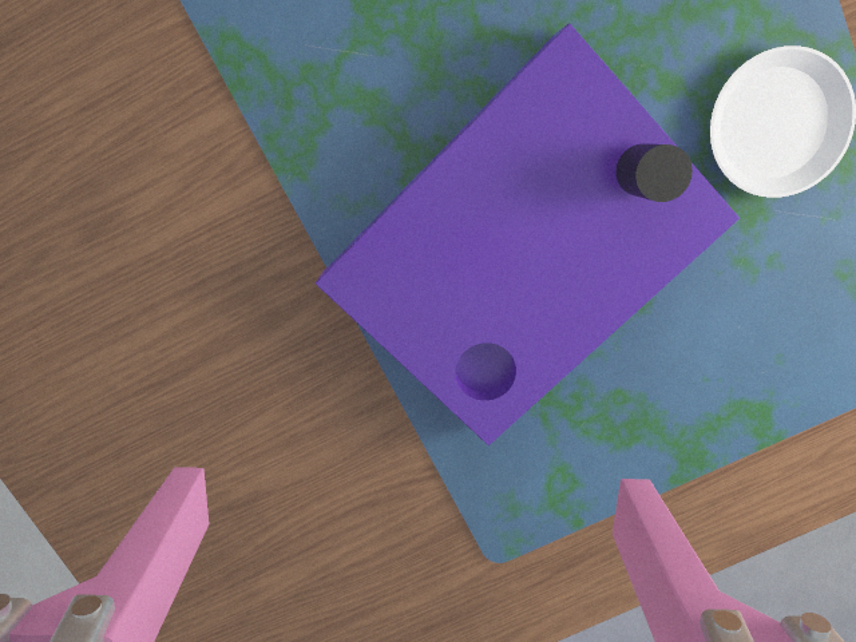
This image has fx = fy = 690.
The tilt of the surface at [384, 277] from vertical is 90 degrees.
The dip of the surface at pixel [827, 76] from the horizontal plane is 50 degrees.
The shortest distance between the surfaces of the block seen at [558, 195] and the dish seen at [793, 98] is 0.013m.
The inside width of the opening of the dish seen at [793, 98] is 0.067m.
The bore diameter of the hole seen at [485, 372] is 0.030m.
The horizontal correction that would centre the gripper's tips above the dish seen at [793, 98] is 0.199m.
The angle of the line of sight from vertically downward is 15 degrees.
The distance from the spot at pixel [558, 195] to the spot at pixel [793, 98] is 0.130m.
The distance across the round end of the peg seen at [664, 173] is 0.024m.
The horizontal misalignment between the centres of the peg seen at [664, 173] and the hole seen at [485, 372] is 0.120m.
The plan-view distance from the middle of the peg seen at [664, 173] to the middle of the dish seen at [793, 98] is 0.076m.
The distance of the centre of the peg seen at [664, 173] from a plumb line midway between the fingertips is 0.125m.
